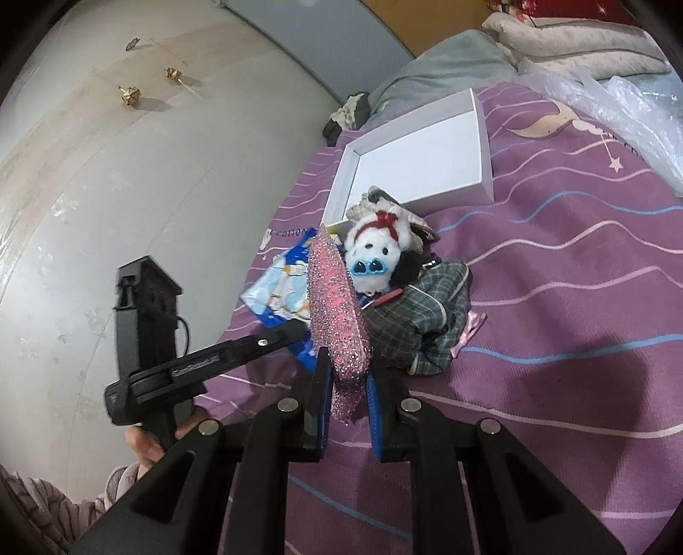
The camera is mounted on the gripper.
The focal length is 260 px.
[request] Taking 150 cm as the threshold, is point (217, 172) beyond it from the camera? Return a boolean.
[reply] False
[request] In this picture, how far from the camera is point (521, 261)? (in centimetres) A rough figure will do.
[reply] That's 15 cm.
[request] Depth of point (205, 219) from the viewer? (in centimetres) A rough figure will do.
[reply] Estimated at 57 cm.
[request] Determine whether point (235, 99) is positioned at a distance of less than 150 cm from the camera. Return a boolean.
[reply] True
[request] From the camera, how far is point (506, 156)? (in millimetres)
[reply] Its depth is about 228 mm.
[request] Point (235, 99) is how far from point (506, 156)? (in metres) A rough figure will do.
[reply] 0.84 m or so.
